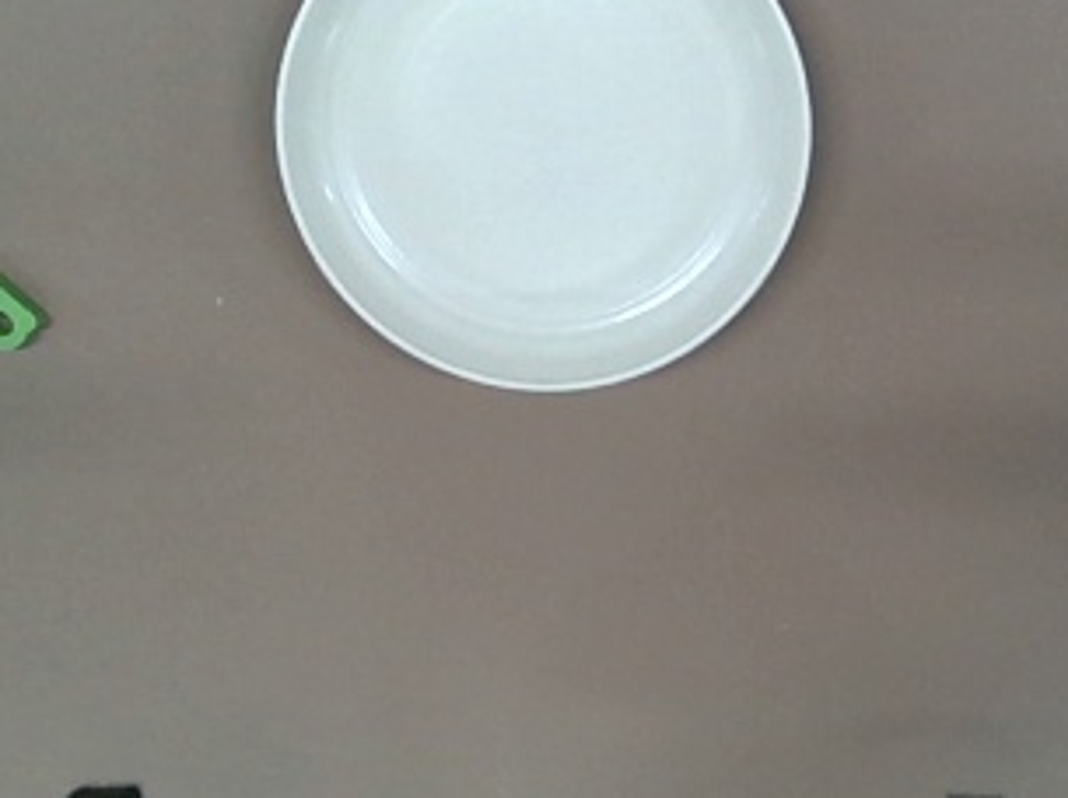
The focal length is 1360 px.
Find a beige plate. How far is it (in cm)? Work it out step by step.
Pixel: (541, 120)
Endpoints: (274, 126), (810, 126)
Size in the image = 810 − 274 = 536 px
Physical size ≈ 19.9 cm
Depth = focal length × physical size / size in the image = 1360 × 19.9 / 536 = 50.5 cm
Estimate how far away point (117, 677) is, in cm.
60.3
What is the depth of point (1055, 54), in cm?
52.1
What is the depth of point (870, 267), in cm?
54.7
